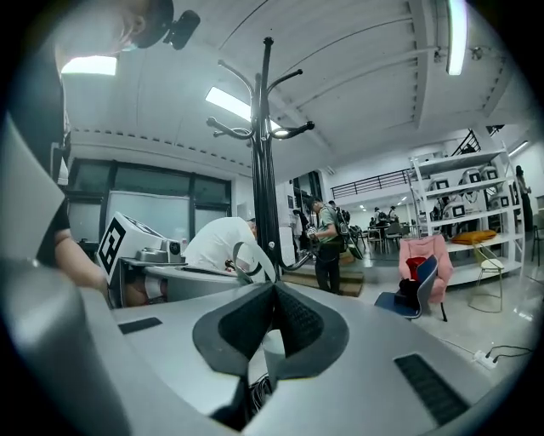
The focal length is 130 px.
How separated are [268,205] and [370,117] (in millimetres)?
2722

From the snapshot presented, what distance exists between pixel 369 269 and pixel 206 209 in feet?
12.73

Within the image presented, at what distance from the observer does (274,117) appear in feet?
5.49

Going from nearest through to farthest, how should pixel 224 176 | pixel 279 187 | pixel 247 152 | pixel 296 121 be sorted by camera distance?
pixel 296 121, pixel 247 152, pixel 224 176, pixel 279 187

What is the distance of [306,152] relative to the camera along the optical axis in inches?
103.91

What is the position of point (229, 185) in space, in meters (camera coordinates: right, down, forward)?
(-1.149, -0.862, 3.158)

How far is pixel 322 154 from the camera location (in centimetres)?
264.0

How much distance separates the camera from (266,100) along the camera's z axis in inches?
12.48

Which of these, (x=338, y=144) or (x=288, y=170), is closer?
(x=338, y=144)

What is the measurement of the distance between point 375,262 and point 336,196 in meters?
5.01

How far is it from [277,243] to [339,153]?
117.49 inches

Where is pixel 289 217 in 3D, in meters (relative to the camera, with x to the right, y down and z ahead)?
(0.437, -0.031, 3.726)

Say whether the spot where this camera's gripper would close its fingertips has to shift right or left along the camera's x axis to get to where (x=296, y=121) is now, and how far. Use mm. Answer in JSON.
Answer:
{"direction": "right", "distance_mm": 326}

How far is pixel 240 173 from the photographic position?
2964 mm

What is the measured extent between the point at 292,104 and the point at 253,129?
5.459 feet

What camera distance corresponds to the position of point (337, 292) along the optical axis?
5.776 ft

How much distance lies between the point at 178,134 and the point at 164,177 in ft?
3.28

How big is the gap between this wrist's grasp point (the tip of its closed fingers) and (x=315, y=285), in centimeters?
259.4

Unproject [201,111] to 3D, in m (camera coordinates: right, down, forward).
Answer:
(-1.026, -1.519, 1.356)

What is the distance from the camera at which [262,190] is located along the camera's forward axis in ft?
0.92

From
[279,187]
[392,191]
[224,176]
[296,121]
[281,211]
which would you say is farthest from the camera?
[392,191]

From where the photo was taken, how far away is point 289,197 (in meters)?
4.39

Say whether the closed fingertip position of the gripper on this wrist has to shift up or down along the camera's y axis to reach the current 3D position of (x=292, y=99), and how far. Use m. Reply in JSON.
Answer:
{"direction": "up", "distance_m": 1.702}

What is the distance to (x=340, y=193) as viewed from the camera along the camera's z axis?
6.67 m

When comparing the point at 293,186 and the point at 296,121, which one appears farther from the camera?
the point at 293,186

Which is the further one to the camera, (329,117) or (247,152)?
(247,152)

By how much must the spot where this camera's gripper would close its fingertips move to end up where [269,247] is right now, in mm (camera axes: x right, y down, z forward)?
(-2, 4, 147)
